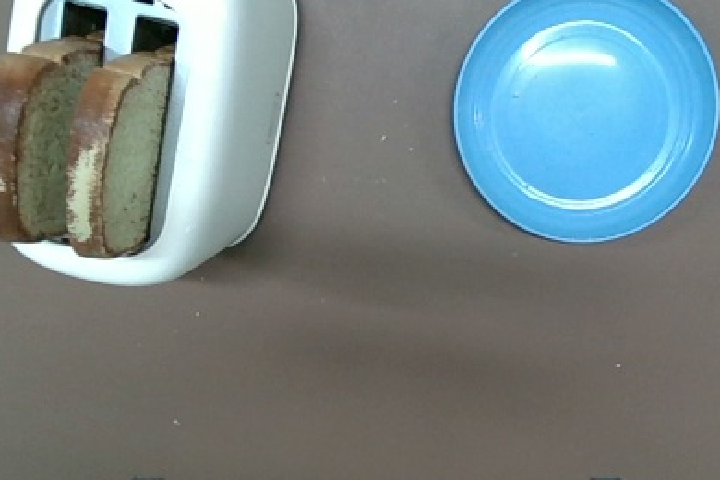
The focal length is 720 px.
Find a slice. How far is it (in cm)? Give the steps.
Location: (26, 113)
Opposite edges: (9, 241), (50, 40)
Span in the image = √((50 - 9)² + (241 - 40)²) = 205 px
Actual span ≈ 10.5 cm
Distance from the camera = focal length × actual span / span in the image = 720 × 10.5 / 205 = 36.9 cm
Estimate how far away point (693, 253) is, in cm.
57.9
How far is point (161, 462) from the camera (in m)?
0.625
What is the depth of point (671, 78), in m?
0.543
